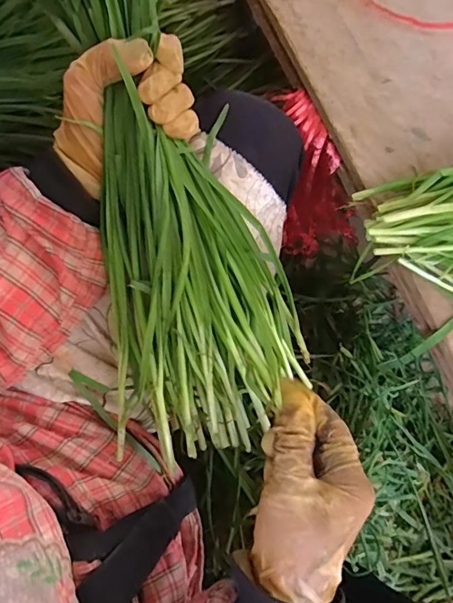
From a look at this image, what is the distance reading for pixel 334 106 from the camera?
1.323 feet

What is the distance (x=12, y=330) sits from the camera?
30.6 cm

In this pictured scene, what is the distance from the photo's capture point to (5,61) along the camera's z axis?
0.489 metres

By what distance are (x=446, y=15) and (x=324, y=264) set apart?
399 millimetres

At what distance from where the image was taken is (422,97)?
0.412 meters

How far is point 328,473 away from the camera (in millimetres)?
252

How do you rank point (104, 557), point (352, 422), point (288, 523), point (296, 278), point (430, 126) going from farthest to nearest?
1. point (296, 278)
2. point (352, 422)
3. point (430, 126)
4. point (104, 557)
5. point (288, 523)

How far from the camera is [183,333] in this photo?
30.3 centimetres

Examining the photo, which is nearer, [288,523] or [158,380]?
[288,523]

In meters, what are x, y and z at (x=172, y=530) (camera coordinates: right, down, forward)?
(-0.042, 0.178, 0.329)

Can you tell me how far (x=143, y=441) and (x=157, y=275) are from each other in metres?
0.165

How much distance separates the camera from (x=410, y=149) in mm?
399

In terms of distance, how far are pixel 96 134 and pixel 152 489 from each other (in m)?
0.264

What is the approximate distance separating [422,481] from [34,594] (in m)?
0.518

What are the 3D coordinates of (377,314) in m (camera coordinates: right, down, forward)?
(0.256, 0.025, 0.752)

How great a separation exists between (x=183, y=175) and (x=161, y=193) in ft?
0.092

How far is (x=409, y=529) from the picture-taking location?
22.68 inches

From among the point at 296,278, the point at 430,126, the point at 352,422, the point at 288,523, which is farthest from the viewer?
the point at 296,278

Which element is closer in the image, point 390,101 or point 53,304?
point 53,304

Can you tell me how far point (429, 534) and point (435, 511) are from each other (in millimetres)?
43

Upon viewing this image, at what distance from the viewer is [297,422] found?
10.12 inches

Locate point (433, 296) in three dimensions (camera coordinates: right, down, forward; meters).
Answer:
(0.169, -0.003, 0.364)

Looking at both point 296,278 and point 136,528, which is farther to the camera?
point 296,278
